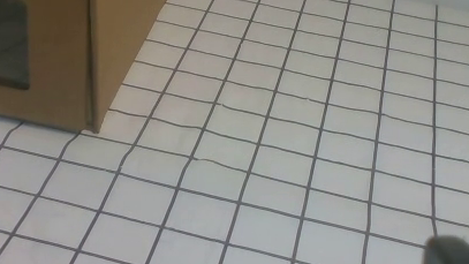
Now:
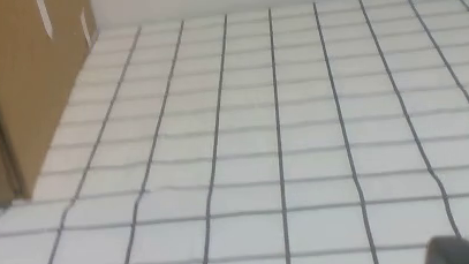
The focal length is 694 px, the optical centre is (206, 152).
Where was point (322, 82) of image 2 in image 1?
[373, 92]
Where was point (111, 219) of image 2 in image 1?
[160, 177]
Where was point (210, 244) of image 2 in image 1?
[233, 229]
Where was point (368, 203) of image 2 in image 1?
[371, 234]
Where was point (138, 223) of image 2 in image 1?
[181, 188]
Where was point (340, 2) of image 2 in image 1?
[418, 6]
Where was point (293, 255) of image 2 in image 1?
[297, 261]
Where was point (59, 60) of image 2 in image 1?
[150, 0]
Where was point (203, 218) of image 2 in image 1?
[234, 202]
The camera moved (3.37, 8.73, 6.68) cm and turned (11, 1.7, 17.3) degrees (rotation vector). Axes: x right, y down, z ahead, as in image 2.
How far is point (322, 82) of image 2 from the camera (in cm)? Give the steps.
Same point in image 1: (373, 92)
Lens distortion: small
Without the rotation = (373, 92) rotated by (-11, -1.7, -17.3) degrees = (346, 180)
Disparity in y = 180 - 82 = 98 px
Pixels from centre = 180 - 152 = 28 px
Depth = (focal length * move down - pixels from centre * move ahead) / disparity = (694 * 8.73 - 28 * 6.68) / 98 = (6058.62 - 187.04) / 98 = 5871.58 / 98 = 59.9 cm
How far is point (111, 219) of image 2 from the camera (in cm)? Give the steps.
Same point in image 1: (160, 177)
Lens distortion: small
Without the rotation = (160, 177) rotated by (-11, -1.7, -17.3) degrees = (168, 327)
Disparity in y = 327 - 219 = 108 px
Pixels from centre = 327 - 152 = 175 px
Depth = (focal length * move down - pixels from centre * move ahead) / disparity = (694 * 8.73 - 175 * 6.68) / 108 = (6058.62 - 1169) / 108 = 4889.62 / 108 = 45.3 cm
